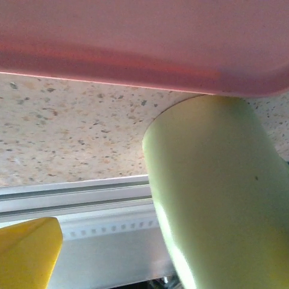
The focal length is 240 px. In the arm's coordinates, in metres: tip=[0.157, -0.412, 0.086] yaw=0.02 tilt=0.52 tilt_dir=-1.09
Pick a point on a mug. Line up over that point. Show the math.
Mug: at (221, 199)
Going straight down, the gripper lands at: (145, 106)
Offset right in the image ≈ 0.022 m
Offset up in the image ≈ 0.000 m
Image right, in the arm's axes = (cos(yaw), sin(yaw)) = (cos(0.02), sin(0.02)) = (1.000, 0.020)
Image up, in the arm's axes = (-sin(yaw), cos(yaw)) = (-0.020, 1.000)
Move = offset right × image right + offset up × image up = 0.022 × (1.000, 0.020) + 0.000 × (-0.020, 1.000) = (0.022, 0.000) m
Target = tip + move = (0.157, -0.412) + (0.022, 0.000) = (0.179, -0.412) m
Length of the move = √(0.022² + 0.000²) = 0.022 m
Lined up to begin with (within 0.02 m)? 0.022 ≥ 0.02, so no
